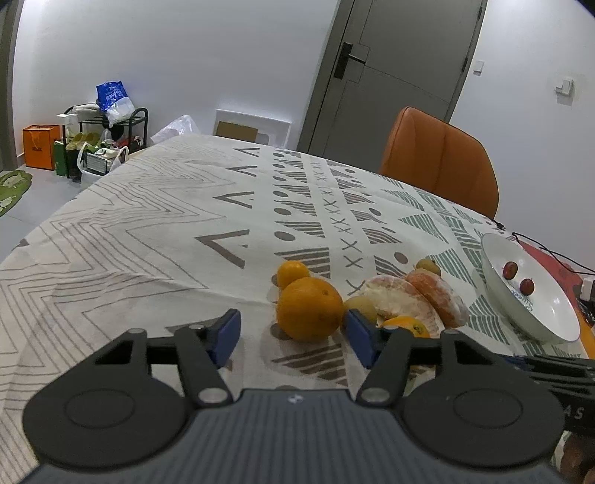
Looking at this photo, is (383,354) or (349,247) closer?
(383,354)

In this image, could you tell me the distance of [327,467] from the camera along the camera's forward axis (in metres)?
0.038

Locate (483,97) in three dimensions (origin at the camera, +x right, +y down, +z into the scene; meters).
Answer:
(1.033, -0.831, 1.085)

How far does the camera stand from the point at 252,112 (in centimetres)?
144.1

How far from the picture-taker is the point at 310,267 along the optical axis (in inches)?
8.76

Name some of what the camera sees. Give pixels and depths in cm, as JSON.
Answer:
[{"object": "large round orange", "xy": [309, 310], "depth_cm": 15.3}]

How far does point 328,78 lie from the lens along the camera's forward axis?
1322 mm

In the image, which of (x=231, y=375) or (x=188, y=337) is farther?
(x=231, y=375)

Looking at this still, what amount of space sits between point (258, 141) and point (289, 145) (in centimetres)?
18.3

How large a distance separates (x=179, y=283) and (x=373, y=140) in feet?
5.292

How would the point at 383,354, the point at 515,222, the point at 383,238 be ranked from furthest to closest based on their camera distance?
the point at 515,222 > the point at 383,238 > the point at 383,354

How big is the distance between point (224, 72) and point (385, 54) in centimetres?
91.6

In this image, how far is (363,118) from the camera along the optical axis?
4.775 ft

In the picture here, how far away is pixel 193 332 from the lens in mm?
93

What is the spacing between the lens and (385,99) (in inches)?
54.29

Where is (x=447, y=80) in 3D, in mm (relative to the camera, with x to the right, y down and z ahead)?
(922, -1020, 1266)

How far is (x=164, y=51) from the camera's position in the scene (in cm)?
116.9

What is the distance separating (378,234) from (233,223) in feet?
0.481
